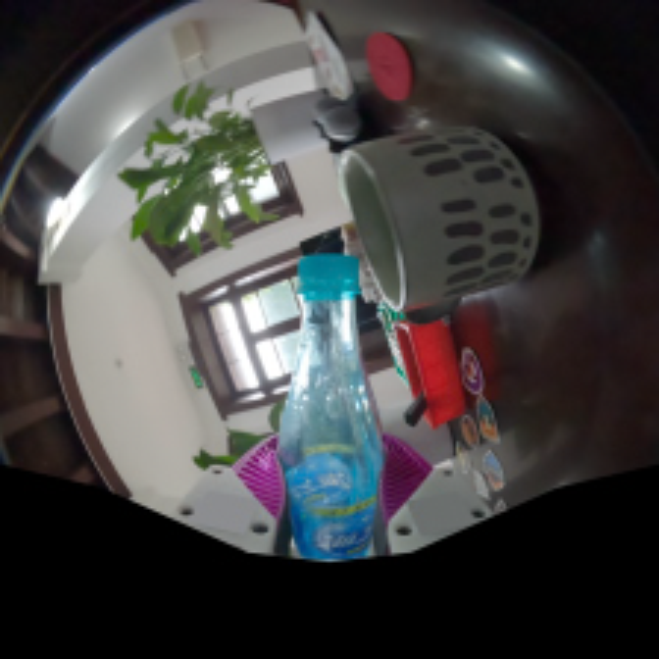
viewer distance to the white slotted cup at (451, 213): 9 cm
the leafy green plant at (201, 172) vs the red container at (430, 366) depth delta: 15 cm
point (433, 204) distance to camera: 8 cm
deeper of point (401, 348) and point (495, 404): point (401, 348)
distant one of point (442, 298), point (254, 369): point (254, 369)
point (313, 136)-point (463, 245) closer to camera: point (463, 245)
